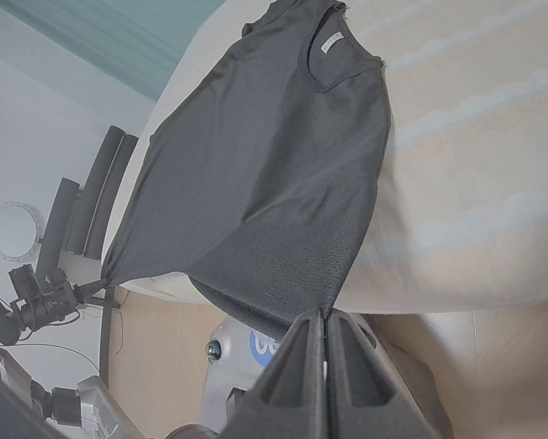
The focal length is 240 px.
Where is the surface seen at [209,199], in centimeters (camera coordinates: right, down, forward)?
(-7.8, -2.3, 29.1)

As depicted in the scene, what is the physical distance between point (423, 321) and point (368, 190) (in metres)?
0.45

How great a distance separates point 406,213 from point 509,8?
0.21 m

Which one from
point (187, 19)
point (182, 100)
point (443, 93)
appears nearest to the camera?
point (443, 93)

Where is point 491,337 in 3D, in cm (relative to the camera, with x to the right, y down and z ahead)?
(39.1, 24.0, 31.7)

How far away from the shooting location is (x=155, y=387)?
48.29 inches

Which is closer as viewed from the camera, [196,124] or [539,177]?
[539,177]

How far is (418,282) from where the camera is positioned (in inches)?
5.11

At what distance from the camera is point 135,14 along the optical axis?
1375 millimetres

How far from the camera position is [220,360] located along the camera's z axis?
17.95 inches

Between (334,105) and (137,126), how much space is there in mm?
2703

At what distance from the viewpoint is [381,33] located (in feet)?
0.61

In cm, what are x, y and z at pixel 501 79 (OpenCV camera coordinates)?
(15.1, -9.2, 9.8)

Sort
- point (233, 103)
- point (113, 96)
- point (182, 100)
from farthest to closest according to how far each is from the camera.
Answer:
point (113, 96) → point (182, 100) → point (233, 103)

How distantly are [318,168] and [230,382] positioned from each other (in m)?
0.45

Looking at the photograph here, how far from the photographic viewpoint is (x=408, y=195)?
0.14 m

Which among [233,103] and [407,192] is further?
[233,103]

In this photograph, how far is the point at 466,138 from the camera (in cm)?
11.4

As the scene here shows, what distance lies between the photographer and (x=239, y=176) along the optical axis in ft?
0.84

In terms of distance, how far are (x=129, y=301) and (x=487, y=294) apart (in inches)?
90.37

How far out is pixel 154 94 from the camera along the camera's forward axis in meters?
2.27

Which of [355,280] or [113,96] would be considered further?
[113,96]

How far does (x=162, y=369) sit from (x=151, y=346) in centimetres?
21.2
